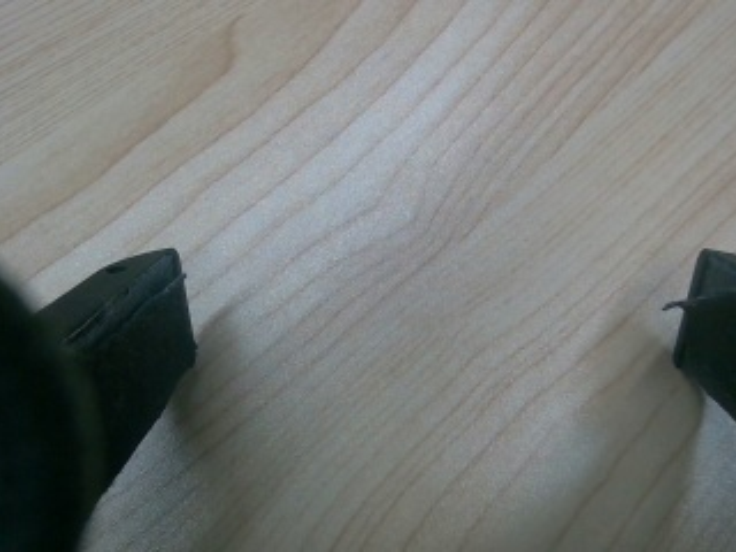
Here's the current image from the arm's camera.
From where this photo was taken, how far away is the spot at pixel x=277, y=272? Answer: 110 mm
depth from camera for the spot at pixel x=341, y=210 Answer: 115 mm
The spot at pixel x=610, y=281 is how far from the camera? Answer: 105 mm
Tell me the distance from the viewpoint to the spot at pixel x=396, y=293. Answer: 106 mm
